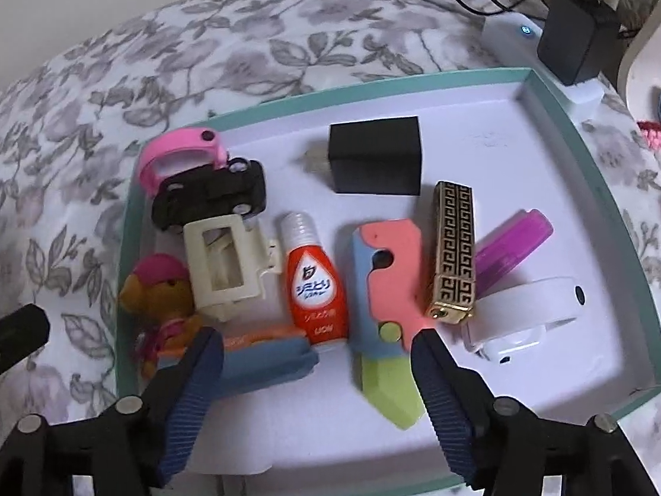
Suppose the gripper picks items starting from the bottom of the frame and working up. Which of the cream clip or the black toy car does it pick first? Answer in JSON. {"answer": "the cream clip"}
From the camera's viewpoint, should the black adapter be moved right or left to close the sideways gap to the black toy car? Answer in JSON. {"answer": "left"}
If something is placed just right of the black toy car in the picture, is it on the side of the black toy car that faces the black adapter? Answer in JSON. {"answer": "yes"}
Suppose the gold patterned bar gets towed away from the cream clip. Which side of the gold patterned bar is at the front, left or right? Answer in JSON. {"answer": "right"}
Horizontally speaking, is the cream clip between the black charger cube at pixel (376, 163) and the right edge of the image? Answer in JSON. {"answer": "no"}
Which of the gold patterned bar or the red bottle at pixel (313, 290) would come nearer the other if slid rightward in the camera's view? Answer in JSON. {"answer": "the red bottle"}
